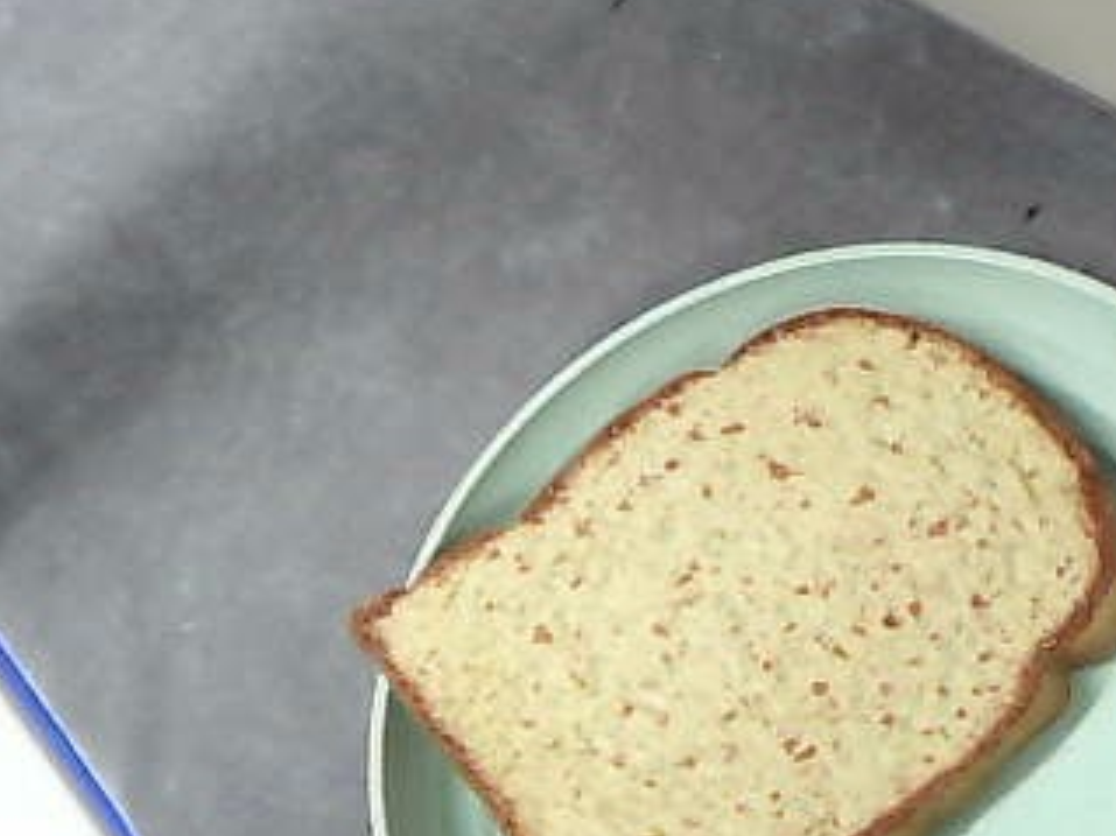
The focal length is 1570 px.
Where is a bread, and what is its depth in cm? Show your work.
Position in the image: (813, 585)
Edges: (504, 828), (1057, 423)
Apparent span = √((1057 − 504)² + (828 − 423)²) = 685 px
Real span ≈ 13.7 cm
Distance from the camera = focal length × real span ÷ apparent span = 1570 × 13.7 ÷ 685 = 31.4 cm
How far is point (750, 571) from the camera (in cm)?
32.5
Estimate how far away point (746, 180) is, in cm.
40.5
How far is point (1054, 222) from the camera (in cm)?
36.4
